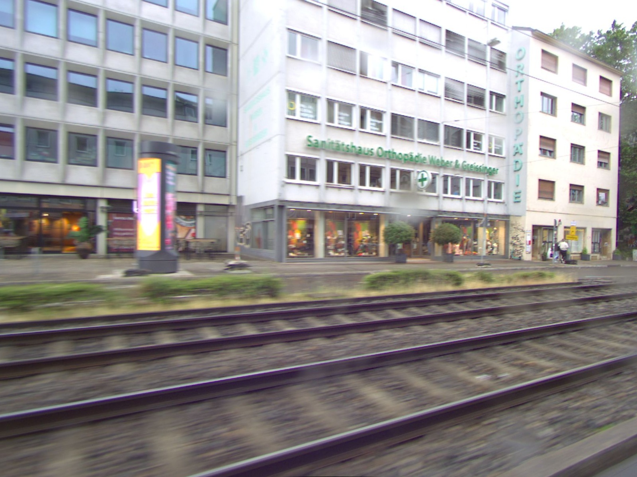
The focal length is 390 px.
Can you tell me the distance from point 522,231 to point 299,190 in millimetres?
18120

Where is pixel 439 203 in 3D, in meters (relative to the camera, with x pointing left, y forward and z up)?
(-8.36, 26.69, 2.34)

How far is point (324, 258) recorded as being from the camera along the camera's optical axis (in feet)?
72.9

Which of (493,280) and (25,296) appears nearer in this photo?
(25,296)

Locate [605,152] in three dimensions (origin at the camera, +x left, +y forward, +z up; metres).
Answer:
(-26.31, 34.94, 7.61)

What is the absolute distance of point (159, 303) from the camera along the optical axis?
24.7 ft

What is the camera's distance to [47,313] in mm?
6667

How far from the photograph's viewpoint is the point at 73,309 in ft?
22.6

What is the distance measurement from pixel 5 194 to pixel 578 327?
27.2 m

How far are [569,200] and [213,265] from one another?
1175 inches

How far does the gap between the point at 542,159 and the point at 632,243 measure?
738 inches

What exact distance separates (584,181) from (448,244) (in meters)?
15.6

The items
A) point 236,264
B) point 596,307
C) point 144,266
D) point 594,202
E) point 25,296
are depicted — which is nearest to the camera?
point 25,296

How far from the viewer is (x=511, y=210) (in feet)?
97.5

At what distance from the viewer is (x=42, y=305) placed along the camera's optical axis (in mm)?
6951

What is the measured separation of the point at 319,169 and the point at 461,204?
11686 millimetres

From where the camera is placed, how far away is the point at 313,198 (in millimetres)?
22068

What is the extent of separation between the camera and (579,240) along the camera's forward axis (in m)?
33.3

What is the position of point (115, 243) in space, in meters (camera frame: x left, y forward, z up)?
(11.43, 22.59, -0.29)

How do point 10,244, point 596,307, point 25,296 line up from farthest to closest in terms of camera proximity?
point 10,244 > point 596,307 > point 25,296

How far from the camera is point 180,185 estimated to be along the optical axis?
2547 cm

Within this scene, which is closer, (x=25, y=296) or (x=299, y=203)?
(x=25, y=296)

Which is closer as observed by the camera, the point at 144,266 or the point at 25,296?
the point at 25,296
